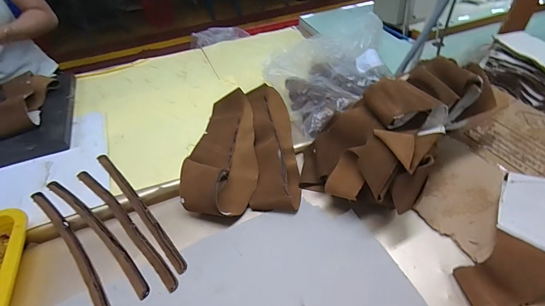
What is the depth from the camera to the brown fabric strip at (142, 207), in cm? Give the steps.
Edge pixels: (102, 155), (185, 271)
Physical span across the view ≈ 25.4 cm
Span in the image = √((185 − 102)² + (271 − 155)²) = 143 px
Focal length ≈ 310 px
Distance = focal length × physical span ÷ span in the image = 310 × 25.4 ÷ 143 = 55.1 cm
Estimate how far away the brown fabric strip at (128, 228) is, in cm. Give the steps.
Edge pixels: (82, 172), (176, 289)
Physical span across the view ≈ 25.6 cm
Span in the image = √((176 − 82)² + (289 − 172)²) = 150 px
Distance = focal length × physical span ÷ span in the image = 310 × 25.6 ÷ 150 = 52.9 cm
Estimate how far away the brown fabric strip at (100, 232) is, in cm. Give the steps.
Edge pixels: (54, 181), (147, 295)
Physical span across the view ≈ 24.6 cm
Span in the image = √((147 − 54)² + (295 − 181)²) = 147 px
Distance = focal length × physical span ÷ span in the image = 310 × 24.6 ÷ 147 = 51.9 cm
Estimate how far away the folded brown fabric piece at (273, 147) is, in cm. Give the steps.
Edge pixels: (272, 87), (275, 211)
Physical span across the view ≈ 25.7 cm
Span in the image = √((275 − 272)² + (211 − 87)²) = 124 px
Distance = focal length × physical span ÷ span in the image = 310 × 25.7 ÷ 124 = 64.2 cm
